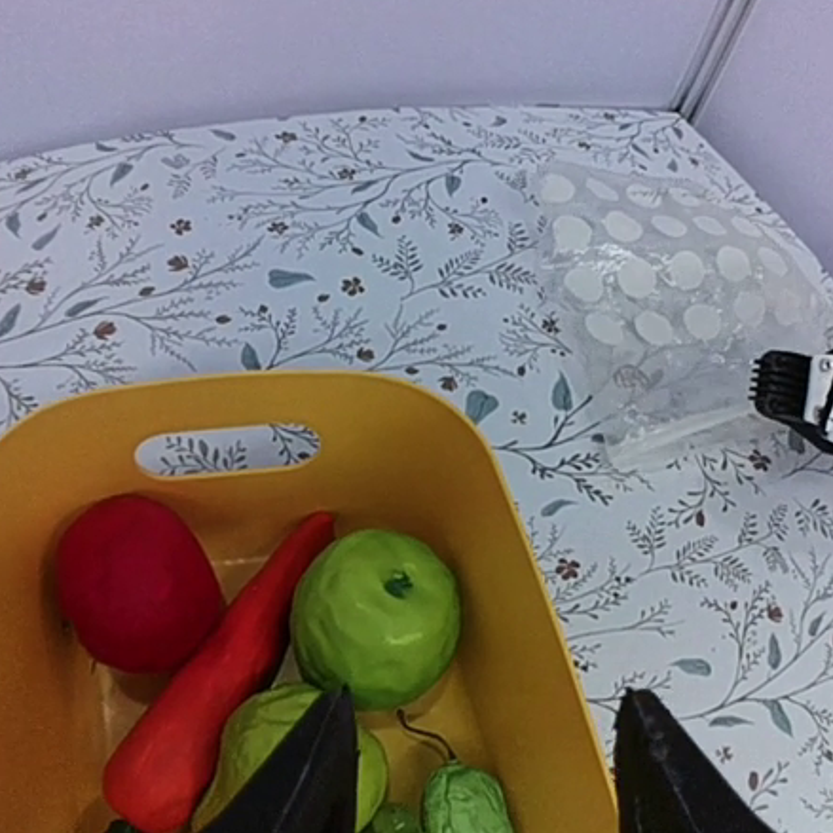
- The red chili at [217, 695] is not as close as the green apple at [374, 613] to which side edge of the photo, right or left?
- Right
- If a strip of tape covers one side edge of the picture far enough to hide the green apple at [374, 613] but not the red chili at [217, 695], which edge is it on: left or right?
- Right
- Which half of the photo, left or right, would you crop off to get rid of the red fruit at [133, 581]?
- Left
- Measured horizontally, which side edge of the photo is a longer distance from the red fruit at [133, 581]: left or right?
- Right
